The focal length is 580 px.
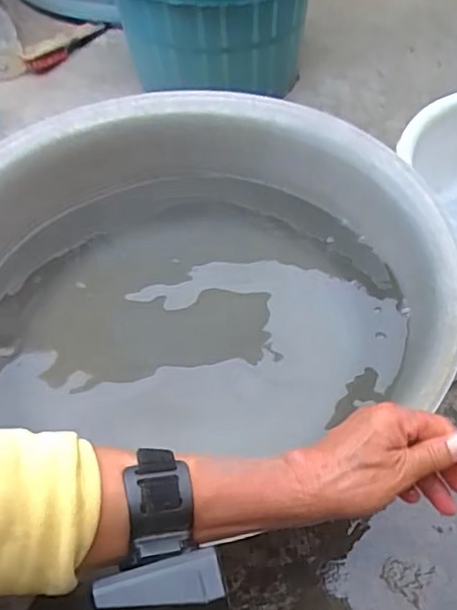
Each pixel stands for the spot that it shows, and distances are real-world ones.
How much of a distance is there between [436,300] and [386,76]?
0.742 metres

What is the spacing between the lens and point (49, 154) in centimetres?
77.8

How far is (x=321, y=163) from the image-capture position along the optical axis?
760 millimetres

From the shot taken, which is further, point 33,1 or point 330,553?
point 33,1

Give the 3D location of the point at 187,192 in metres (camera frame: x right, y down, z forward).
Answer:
(-0.050, -0.142, 0.835)

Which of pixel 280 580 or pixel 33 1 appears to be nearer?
pixel 280 580

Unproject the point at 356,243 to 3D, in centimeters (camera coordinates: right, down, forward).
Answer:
(16.4, -7.4, 75.1)

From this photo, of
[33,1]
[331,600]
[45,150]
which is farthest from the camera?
[33,1]

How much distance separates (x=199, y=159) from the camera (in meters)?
0.806

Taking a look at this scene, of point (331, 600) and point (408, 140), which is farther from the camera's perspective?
point (408, 140)

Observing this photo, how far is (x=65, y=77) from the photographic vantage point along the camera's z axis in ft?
3.901

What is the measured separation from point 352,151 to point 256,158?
0.413ft

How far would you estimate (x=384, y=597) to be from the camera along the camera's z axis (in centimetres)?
54.6

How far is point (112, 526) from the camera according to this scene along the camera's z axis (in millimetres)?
312

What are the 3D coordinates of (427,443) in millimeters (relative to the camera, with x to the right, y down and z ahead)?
(127, 88, 353)

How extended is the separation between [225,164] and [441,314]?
0.367m

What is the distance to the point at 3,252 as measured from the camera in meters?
0.724

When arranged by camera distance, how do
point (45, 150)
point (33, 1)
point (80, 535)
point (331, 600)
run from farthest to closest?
point (33, 1) > point (45, 150) > point (331, 600) > point (80, 535)

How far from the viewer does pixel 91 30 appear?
1.323m

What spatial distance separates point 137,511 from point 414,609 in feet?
1.261

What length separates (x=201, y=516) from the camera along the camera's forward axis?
32.1 cm

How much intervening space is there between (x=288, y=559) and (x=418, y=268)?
35.0 centimetres

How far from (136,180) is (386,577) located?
58.2cm
